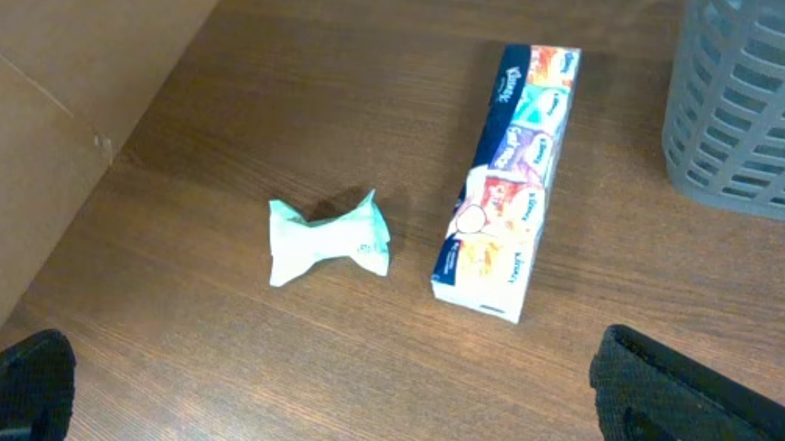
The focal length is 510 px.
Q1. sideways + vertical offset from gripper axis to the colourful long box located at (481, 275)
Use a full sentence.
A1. The alignment correction needed for the colourful long box located at (481, 275) in the tool frame is 10.5 cm right and 17.6 cm down.

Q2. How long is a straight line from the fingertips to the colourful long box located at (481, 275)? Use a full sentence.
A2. The Euclidean distance from the gripper fingertips to the colourful long box located at (481, 275) is 33.1 cm.

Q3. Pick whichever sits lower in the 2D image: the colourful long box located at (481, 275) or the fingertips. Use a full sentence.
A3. In the 2D image, the fingertips appear lower than the colourful long box located at (481, 275).

